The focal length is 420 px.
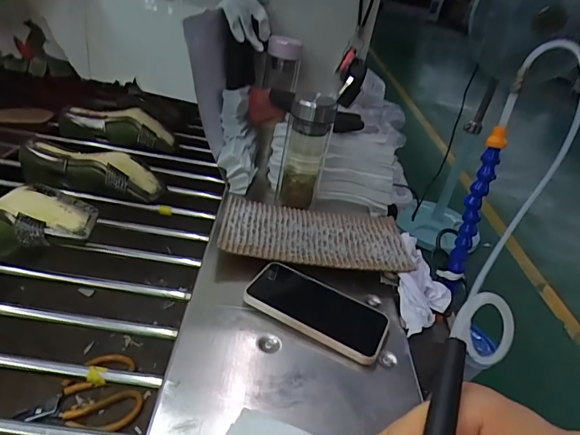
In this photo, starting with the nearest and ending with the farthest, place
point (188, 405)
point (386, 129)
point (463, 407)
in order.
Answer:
point (463, 407), point (188, 405), point (386, 129)

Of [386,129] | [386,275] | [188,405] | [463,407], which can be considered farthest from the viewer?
[386,129]

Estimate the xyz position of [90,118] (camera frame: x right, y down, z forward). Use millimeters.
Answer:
(-379, -189, 795)

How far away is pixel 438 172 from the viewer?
2.031 m

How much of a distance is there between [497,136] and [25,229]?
1.744 ft

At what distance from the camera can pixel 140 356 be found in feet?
2.088

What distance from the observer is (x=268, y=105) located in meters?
0.688

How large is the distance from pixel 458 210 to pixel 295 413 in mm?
1993

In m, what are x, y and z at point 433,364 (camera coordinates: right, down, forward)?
(0.188, 0.193, 0.549)

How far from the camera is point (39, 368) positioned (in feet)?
1.355

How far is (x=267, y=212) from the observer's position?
1.983 feet

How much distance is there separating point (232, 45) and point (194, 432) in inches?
22.35

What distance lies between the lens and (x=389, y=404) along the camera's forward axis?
1.252ft

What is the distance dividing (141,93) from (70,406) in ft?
1.865

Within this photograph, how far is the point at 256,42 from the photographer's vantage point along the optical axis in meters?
0.696

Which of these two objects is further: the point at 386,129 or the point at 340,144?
the point at 386,129

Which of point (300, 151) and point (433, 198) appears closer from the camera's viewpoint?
point (300, 151)

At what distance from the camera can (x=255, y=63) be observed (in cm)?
74.2

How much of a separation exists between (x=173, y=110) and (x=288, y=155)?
343mm

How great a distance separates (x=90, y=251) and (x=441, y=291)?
462mm

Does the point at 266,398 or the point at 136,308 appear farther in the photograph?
the point at 136,308

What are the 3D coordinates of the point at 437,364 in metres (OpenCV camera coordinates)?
(0.194, 0.194, 0.548)

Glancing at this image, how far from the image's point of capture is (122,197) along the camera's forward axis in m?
0.662
